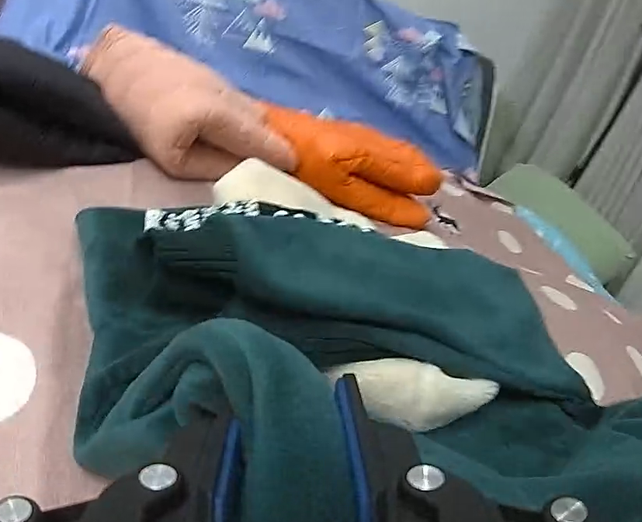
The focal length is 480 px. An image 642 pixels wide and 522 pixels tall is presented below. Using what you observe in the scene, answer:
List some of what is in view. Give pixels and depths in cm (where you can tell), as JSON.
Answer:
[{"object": "pink quilted jacket", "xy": [171, 106], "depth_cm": 46.1}, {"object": "orange puffer", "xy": [358, 160], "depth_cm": 57.9}, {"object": "dark teal fleece garment", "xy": [404, 300]}, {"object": "black garment", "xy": [24, 106], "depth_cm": 37.0}]

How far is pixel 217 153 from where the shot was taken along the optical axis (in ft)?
1.72

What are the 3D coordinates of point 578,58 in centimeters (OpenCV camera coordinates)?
(97.0, -74.8, 148.4)

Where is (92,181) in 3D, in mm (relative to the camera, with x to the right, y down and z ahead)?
(-223, -79, 429)

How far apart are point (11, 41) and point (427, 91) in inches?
48.47

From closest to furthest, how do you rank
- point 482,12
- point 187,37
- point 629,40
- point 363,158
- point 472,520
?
point 472,520 < point 363,158 < point 187,37 < point 629,40 < point 482,12

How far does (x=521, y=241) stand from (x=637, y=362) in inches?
19.41

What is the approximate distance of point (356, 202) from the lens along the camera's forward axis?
0.60 meters

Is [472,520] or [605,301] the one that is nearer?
[472,520]

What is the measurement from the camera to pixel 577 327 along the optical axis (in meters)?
0.58

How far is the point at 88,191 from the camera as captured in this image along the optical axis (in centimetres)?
41.3

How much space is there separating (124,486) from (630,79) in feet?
5.72

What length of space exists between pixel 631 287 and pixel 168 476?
151.2 cm

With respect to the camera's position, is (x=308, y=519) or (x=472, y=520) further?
(x=308, y=519)

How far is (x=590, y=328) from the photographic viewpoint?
0.59m

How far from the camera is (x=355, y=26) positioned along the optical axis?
126.9cm

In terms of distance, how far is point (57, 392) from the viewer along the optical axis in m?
0.23

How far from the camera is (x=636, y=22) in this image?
123.7 cm
